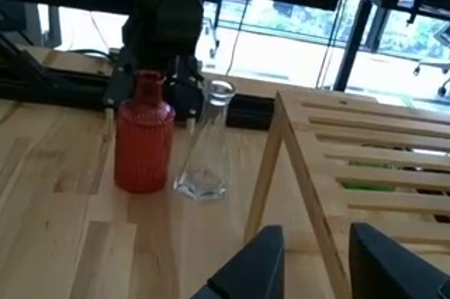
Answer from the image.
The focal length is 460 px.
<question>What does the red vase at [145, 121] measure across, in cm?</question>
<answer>6</answer>
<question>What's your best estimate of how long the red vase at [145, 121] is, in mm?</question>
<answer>131</answer>
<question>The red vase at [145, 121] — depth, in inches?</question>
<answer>18</answer>
